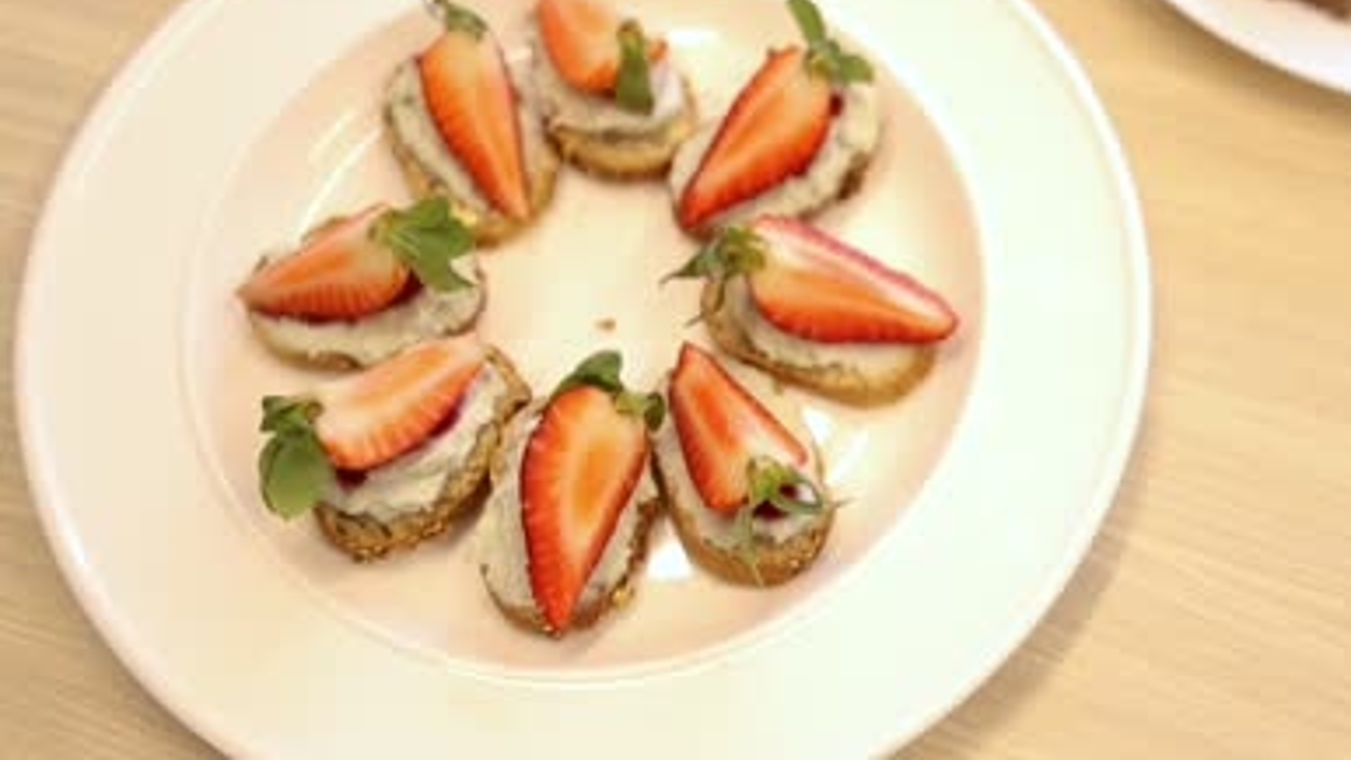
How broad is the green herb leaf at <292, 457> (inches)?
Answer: about 0.6 inches
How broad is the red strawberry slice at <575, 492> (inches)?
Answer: about 0.9 inches
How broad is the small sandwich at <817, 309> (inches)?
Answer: about 1.3 inches
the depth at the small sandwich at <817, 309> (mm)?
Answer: about 543 millimetres
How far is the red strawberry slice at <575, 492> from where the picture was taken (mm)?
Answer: about 512 millimetres
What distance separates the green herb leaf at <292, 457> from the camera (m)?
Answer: about 0.504 metres
